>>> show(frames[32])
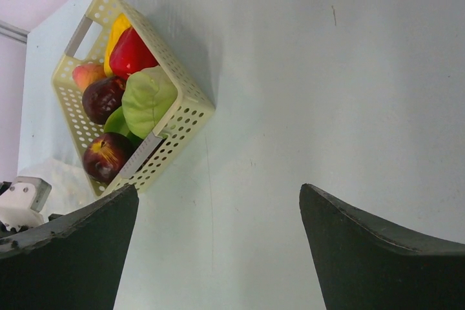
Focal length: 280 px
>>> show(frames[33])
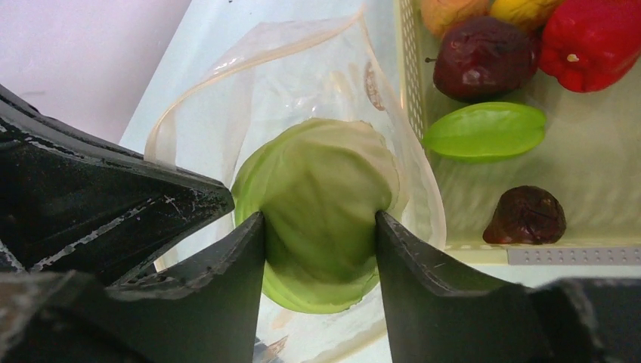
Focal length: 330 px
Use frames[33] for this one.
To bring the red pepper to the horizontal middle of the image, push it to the left.
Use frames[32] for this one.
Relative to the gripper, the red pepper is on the left.
